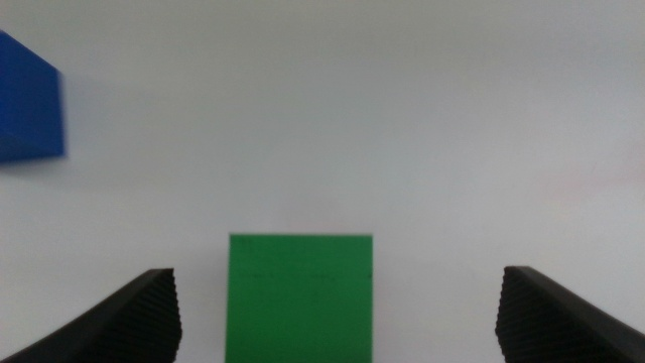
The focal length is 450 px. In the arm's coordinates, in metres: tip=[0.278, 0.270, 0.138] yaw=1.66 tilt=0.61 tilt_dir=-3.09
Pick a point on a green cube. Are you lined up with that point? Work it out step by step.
Green cube: at (298, 318)
Going straight down, the gripper lands at: (337, 306)
Offset right in the picture ≈ -0.012 m
Offset up in the picture ≈ -0.003 m
Picture right, in the arm's axes = (cos(yaw), sin(yaw)) = (cos(1.66), sin(1.66)) = (-0.089, 0.996)
Picture up, in the arm's axes = (-sin(yaw), cos(yaw)) = (-0.996, -0.089)
Move = offset right · picture right + offset up · picture up = -0.012 · (-0.089, 0.996) + (-0.003) · (-0.996, -0.089) = (0.004, -0.012) m
New position = tip + move = (0.278, 0.270) + (0.004, -0.012) = (0.282, 0.258) m
Distance to move = √(0.004² + (-0.012)²) = 0.013 m
Lined up (within 0.02 m)? 0.013 < 0.02, so yes
